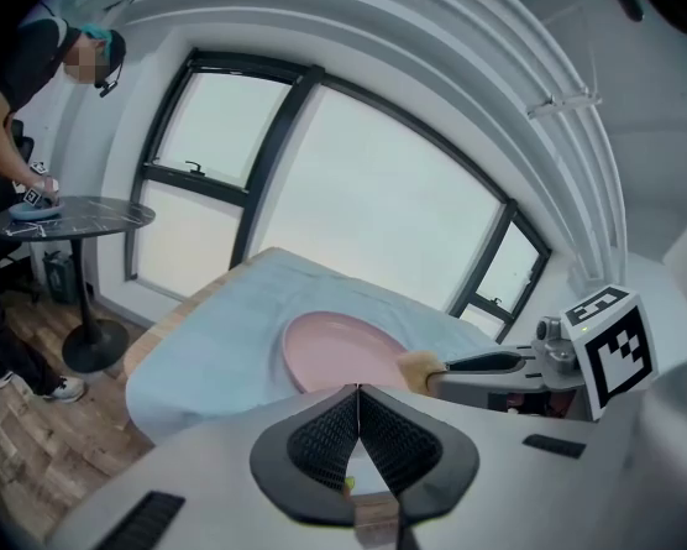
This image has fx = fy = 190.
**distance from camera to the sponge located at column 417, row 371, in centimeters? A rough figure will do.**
16cm

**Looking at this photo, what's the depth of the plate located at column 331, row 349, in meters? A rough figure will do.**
0.32m

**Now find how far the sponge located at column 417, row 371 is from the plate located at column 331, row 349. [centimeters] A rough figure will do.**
19cm

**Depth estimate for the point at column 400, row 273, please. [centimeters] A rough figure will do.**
126cm

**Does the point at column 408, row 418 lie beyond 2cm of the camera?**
Yep

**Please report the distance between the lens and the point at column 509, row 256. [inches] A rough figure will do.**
50in

